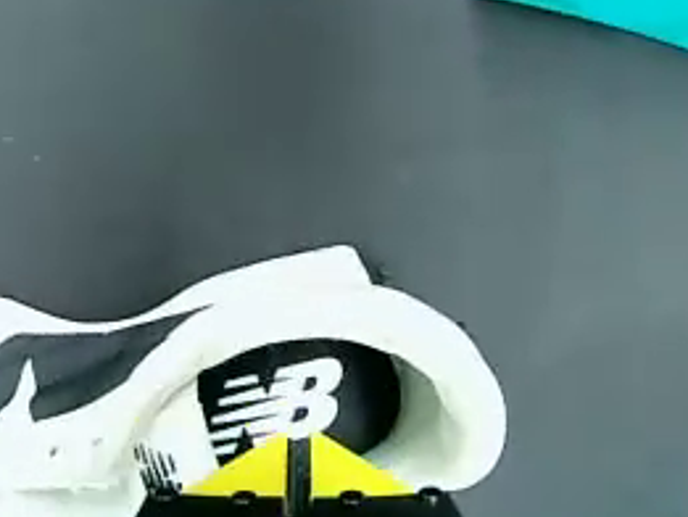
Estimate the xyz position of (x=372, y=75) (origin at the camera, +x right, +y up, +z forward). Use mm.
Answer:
(14, 85, 248)

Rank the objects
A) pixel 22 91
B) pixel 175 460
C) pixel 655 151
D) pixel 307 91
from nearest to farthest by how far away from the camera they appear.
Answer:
1. pixel 175 460
2. pixel 22 91
3. pixel 307 91
4. pixel 655 151

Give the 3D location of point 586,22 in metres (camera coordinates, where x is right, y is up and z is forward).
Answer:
(0.149, 0.140, 0.290)

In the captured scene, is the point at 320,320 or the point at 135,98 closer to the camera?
the point at 320,320

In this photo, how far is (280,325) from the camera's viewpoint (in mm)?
149

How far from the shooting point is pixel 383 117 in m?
0.250

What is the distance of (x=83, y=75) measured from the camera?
0.206 m

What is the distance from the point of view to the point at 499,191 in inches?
10.75

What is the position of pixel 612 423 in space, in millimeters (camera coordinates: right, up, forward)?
(172, -106, 315)

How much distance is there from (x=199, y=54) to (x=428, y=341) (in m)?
0.157

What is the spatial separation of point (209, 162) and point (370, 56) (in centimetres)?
9.0

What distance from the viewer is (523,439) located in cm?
28.9

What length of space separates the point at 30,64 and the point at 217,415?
165 millimetres

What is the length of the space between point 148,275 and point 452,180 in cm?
14.7

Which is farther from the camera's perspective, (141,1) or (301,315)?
(141,1)

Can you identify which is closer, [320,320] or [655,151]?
[320,320]

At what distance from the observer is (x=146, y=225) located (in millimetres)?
219

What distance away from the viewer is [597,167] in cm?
29.6

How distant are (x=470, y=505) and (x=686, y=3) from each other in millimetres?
302

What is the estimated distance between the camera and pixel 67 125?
0.672 feet

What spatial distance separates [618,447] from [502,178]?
0.198 meters

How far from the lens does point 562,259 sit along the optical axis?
290mm

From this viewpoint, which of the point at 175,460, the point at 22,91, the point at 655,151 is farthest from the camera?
the point at 655,151
